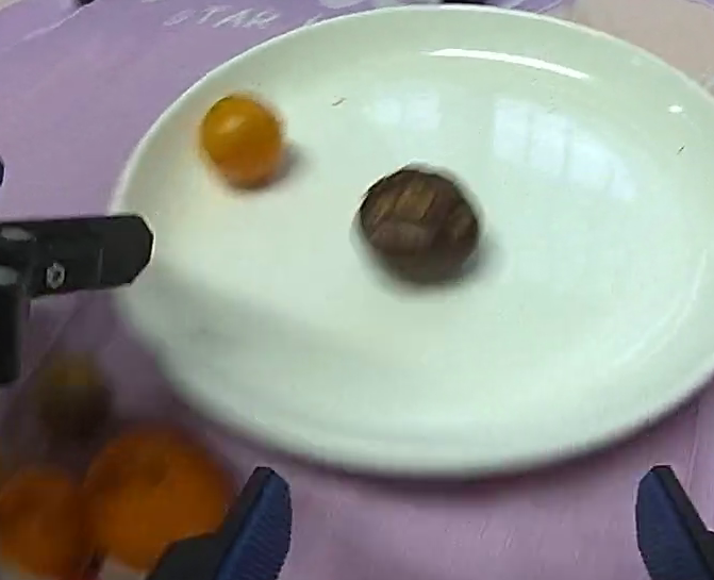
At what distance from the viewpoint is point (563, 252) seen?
0.784ft

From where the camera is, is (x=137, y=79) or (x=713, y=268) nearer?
(x=713, y=268)

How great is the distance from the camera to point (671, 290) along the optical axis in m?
0.217

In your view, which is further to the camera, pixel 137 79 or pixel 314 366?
pixel 137 79

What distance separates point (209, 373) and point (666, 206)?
0.188 m

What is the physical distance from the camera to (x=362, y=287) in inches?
9.46

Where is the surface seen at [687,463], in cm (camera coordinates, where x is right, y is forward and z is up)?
(10.1, 17.8, -5.4)

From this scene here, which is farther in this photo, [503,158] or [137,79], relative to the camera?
[137,79]

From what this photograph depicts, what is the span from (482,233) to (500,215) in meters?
0.013

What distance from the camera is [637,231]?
0.241 meters

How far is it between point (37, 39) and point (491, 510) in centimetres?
47.8

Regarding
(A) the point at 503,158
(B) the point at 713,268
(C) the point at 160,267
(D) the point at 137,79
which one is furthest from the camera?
(D) the point at 137,79

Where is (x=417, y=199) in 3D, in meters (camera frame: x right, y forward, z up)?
(0.021, 0.230, 0.032)

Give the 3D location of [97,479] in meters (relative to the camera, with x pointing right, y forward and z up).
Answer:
(-0.076, 0.173, -0.053)

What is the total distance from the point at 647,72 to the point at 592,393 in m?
0.173

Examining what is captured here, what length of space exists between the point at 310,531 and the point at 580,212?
0.161 meters

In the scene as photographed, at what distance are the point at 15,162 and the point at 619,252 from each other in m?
0.323

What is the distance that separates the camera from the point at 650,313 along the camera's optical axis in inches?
8.35

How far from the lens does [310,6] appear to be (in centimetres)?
39.7

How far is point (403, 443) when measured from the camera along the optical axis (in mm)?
172

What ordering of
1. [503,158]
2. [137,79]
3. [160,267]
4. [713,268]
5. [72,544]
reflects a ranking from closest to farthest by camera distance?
1. [72,544]
2. [713,268]
3. [160,267]
4. [503,158]
5. [137,79]

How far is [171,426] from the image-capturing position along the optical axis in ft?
0.711

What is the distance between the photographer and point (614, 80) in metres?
0.286
